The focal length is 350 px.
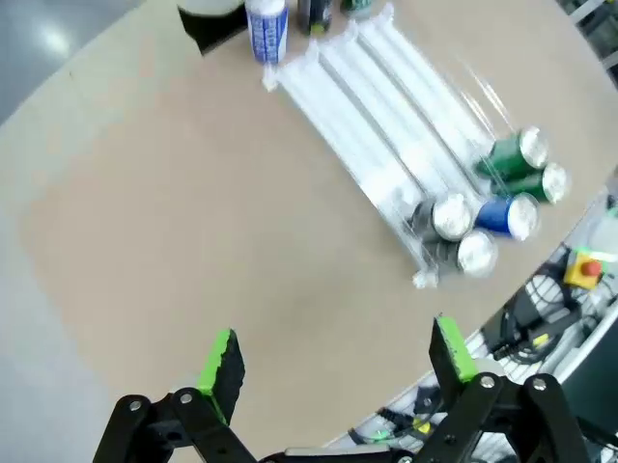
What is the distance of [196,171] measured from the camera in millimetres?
466

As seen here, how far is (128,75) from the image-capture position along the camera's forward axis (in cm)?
46.3

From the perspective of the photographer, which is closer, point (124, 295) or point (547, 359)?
point (124, 295)

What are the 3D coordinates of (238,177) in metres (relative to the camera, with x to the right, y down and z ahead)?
(-0.097, -0.081, 0.470)

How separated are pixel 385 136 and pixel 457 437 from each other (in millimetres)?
456

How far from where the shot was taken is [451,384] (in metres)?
0.10

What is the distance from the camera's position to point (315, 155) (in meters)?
0.48

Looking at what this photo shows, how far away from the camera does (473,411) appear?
8.2cm

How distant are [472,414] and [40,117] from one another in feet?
2.22

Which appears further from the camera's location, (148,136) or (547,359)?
(547,359)

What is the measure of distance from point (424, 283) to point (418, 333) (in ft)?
0.25

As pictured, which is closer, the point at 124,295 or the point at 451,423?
the point at 451,423

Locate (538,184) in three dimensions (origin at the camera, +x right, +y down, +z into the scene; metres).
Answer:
(0.286, -0.064, 0.367)

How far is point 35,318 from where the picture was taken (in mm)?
558

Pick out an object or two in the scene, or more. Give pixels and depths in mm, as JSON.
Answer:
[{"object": "rack", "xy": [385, 134], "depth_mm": 480}]

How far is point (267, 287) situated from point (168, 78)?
34.7 centimetres

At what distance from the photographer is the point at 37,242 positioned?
445mm

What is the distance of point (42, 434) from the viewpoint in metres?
0.69
